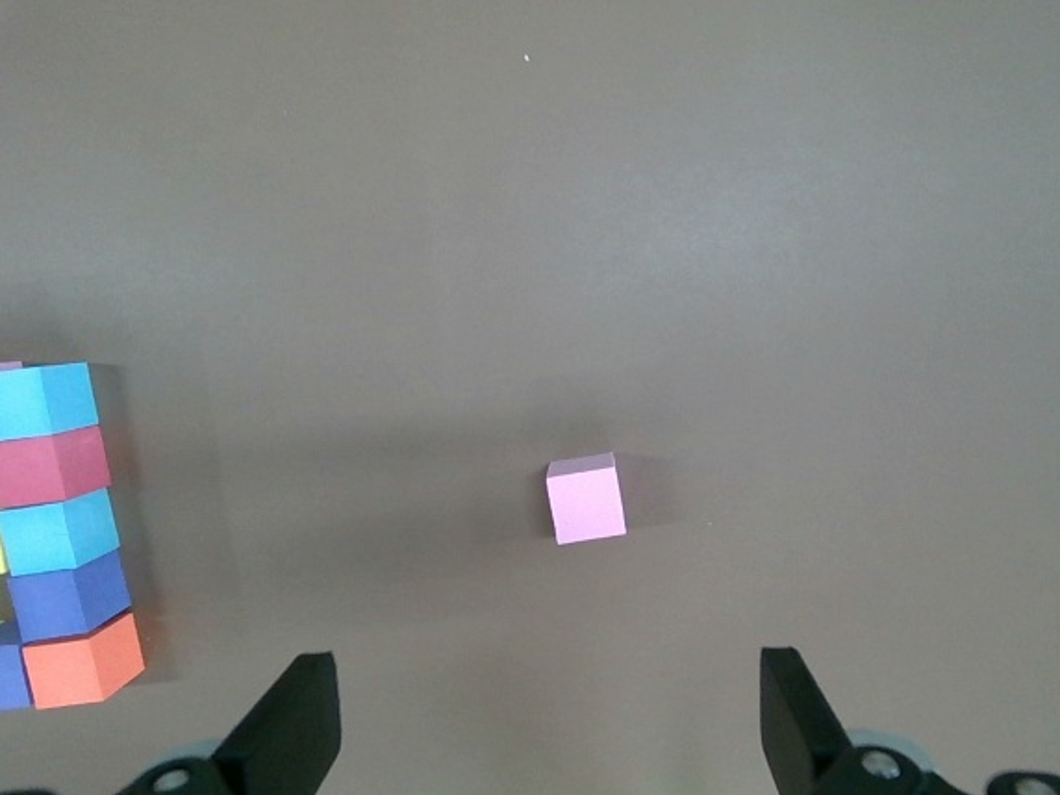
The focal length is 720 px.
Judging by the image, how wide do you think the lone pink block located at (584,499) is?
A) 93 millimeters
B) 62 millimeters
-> B)
